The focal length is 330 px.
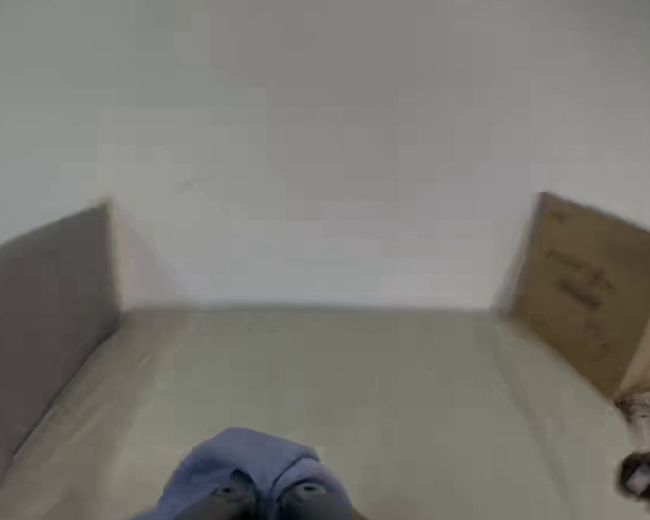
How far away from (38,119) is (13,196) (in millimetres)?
291

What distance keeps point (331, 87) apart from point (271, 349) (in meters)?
0.80

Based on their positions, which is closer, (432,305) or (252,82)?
(252,82)

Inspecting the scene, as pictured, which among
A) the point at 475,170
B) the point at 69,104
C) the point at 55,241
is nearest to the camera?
the point at 55,241

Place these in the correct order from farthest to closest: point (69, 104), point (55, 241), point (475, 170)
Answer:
point (475, 170), point (69, 104), point (55, 241)

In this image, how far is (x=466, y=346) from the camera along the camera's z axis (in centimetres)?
98.5

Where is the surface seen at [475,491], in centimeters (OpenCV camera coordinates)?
(28.6, 38.1, 45.6)

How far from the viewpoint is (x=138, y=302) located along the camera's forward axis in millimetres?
1026

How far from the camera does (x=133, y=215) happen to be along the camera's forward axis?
0.96 m

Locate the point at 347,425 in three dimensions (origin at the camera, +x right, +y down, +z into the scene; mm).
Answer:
(52, 323, 605)

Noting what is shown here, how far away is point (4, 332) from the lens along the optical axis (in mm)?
409

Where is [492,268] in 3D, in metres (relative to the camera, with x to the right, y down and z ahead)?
(0.656, 0.006, 1.230)

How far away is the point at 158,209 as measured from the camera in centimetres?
96.9

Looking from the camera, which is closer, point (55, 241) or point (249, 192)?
point (55, 241)

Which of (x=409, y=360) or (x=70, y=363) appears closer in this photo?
(x=70, y=363)

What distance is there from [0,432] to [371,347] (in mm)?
924

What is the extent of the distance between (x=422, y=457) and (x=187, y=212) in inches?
36.48

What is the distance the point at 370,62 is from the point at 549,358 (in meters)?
1.10

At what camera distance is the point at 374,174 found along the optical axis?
1.06m

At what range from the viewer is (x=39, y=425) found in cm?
45.5

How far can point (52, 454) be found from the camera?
1.299 feet

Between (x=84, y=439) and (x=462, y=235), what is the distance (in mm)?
1267

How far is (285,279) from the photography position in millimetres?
1104
